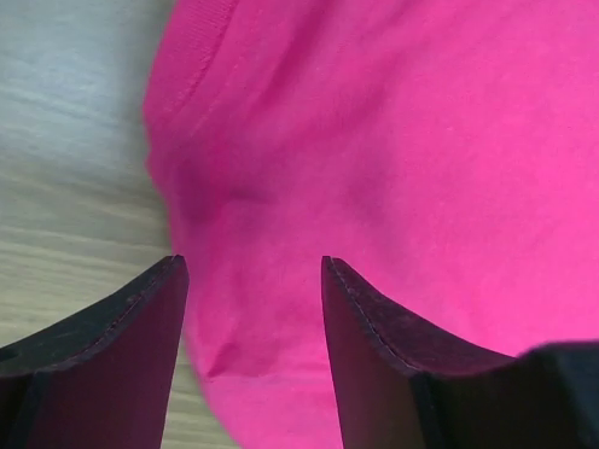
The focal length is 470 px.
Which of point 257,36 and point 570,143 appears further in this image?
point 570,143

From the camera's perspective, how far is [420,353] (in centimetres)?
7.7

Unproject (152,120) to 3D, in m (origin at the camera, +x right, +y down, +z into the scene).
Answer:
(-0.047, -0.034, 0.149)

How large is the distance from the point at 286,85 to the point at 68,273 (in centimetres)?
10.8

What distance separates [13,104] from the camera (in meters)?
0.141

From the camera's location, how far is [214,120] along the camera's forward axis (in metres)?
0.154

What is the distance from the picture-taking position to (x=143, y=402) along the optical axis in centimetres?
9.9

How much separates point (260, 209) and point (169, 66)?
0.199ft

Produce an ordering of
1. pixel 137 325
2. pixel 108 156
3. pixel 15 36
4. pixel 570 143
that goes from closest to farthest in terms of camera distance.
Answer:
pixel 137 325, pixel 15 36, pixel 108 156, pixel 570 143

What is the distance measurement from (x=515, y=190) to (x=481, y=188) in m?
0.013

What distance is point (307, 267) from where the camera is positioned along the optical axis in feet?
0.630

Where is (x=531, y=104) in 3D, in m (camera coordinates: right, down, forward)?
(0.081, -0.042, 0.169)

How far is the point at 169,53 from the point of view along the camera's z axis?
140mm

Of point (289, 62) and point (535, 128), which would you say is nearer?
point (289, 62)

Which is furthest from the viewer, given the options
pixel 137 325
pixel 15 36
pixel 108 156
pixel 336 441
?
pixel 336 441

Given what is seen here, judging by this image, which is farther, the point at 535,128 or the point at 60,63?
the point at 535,128

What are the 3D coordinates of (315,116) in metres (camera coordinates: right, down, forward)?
(0.005, -0.036, 0.158)

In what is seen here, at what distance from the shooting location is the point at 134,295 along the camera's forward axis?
106 mm

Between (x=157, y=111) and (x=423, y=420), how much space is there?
12.5cm

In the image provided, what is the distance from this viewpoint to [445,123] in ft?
0.560

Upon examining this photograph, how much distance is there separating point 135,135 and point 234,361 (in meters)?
0.110

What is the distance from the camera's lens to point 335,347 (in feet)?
0.392

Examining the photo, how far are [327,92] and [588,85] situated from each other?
0.092 m
